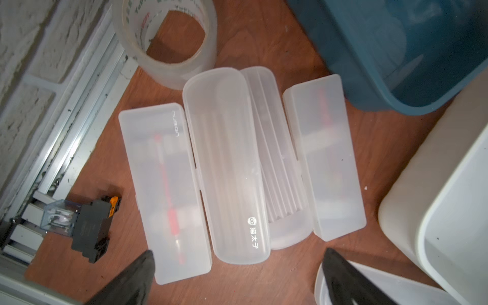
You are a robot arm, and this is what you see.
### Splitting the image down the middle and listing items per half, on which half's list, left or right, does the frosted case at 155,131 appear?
Left

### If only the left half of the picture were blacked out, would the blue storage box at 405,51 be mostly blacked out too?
No

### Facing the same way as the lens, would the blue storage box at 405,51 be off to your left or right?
Right

